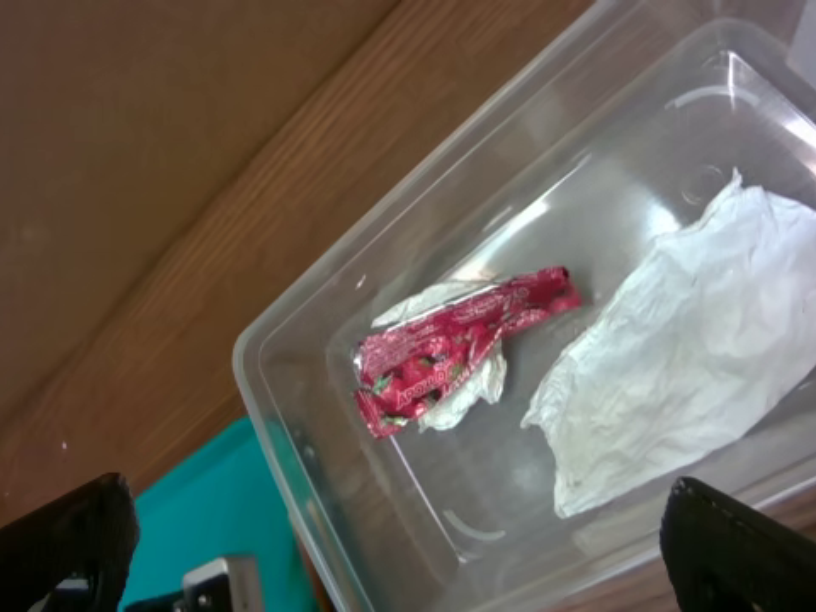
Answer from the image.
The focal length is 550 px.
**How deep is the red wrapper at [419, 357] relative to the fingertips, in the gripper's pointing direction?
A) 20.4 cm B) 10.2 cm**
A) 20.4 cm

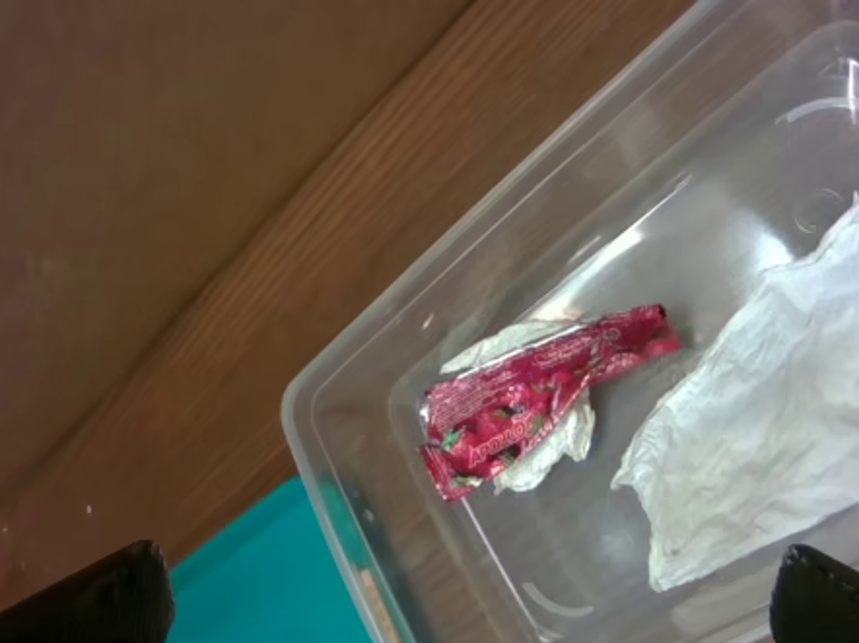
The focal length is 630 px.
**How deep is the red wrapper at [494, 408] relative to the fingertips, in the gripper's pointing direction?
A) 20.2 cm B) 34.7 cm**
A) 20.2 cm

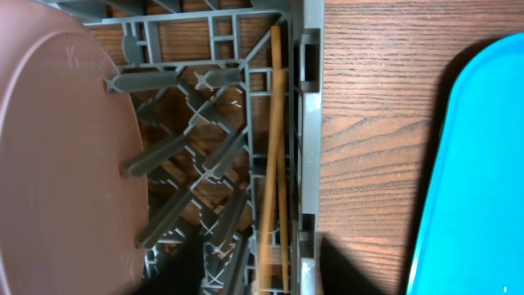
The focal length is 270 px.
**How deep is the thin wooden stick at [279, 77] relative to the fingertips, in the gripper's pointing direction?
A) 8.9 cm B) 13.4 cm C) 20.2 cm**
B) 13.4 cm

